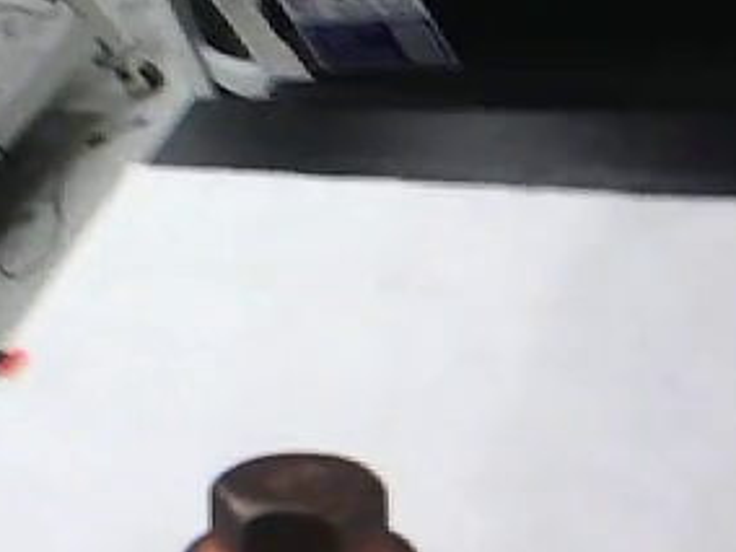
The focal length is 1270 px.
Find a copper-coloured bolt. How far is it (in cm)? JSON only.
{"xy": [296, 548], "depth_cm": 10.1}
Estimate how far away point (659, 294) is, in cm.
51.8
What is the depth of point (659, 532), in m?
0.448
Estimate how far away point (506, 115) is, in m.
0.656
